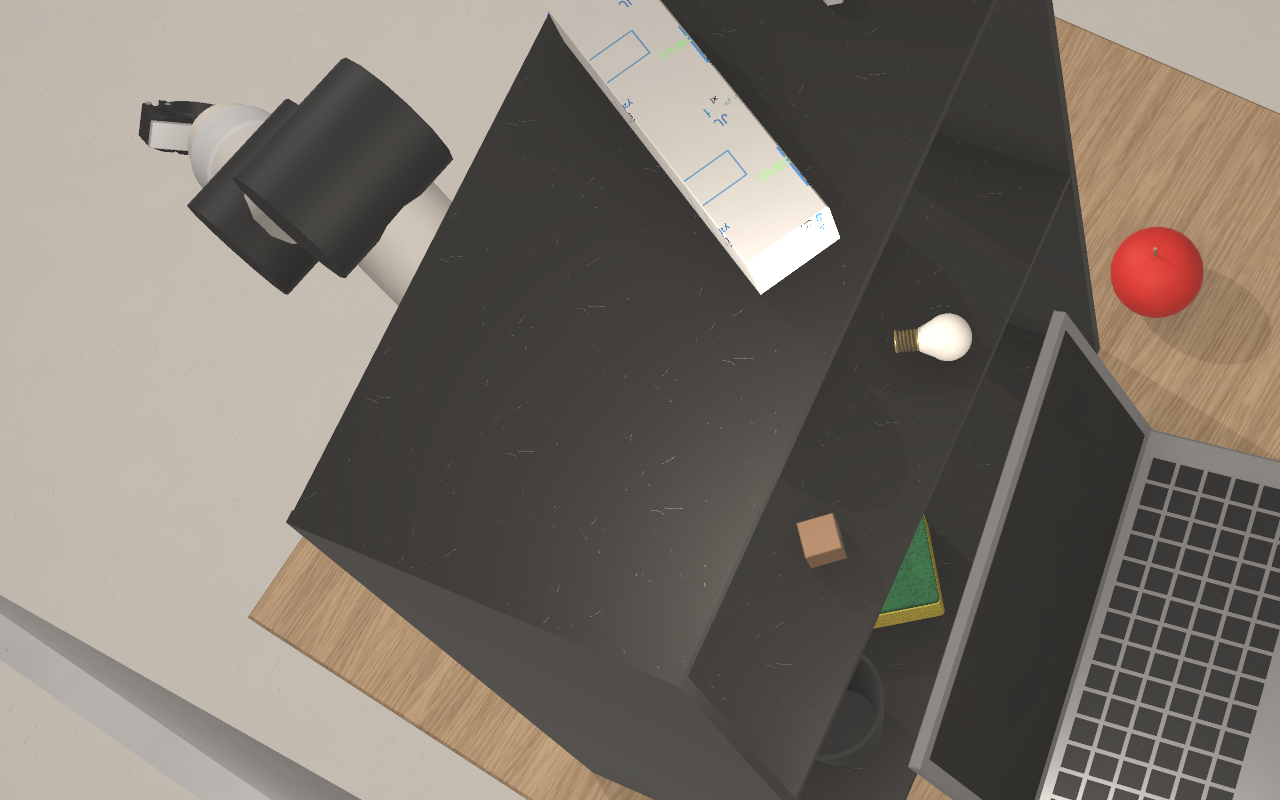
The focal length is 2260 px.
the block at <821, 540> depth (m): 1.3
which nearer the box at <700, 134> or the bulb at <937, 338>: box
farther-by the surface at <241, 360> vs the surface at <571, 249> (m): 1.7
the laptop at <1113, 611> distance from lens (m): 1.5
the surface at <191, 182> or the surface at <1164, 670> nearer camera: surface at <1164, 670>
